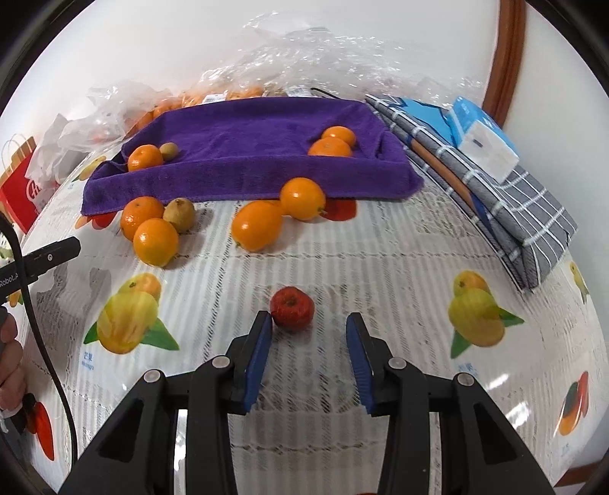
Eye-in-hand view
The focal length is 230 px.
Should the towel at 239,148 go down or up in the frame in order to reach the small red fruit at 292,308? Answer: Down
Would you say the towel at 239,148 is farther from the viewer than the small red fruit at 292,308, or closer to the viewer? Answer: Farther
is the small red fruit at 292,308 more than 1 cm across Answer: Yes
